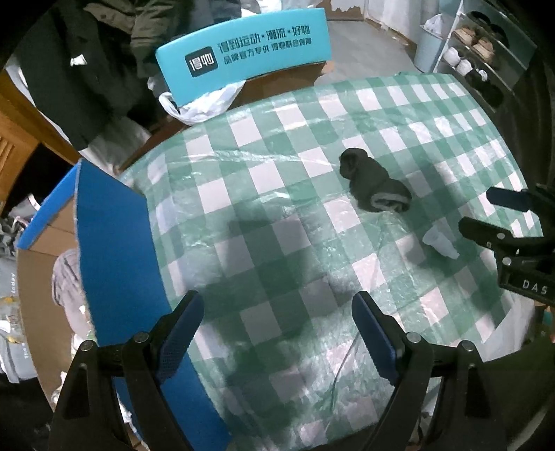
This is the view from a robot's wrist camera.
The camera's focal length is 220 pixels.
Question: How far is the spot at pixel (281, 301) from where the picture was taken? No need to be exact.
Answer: 19 centimetres.

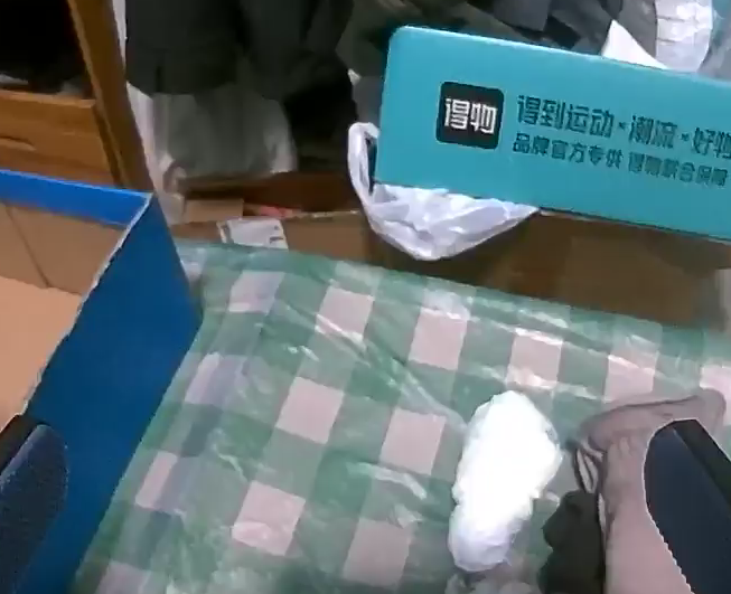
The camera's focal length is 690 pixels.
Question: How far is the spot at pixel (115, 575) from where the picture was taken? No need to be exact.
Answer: 32 centimetres.

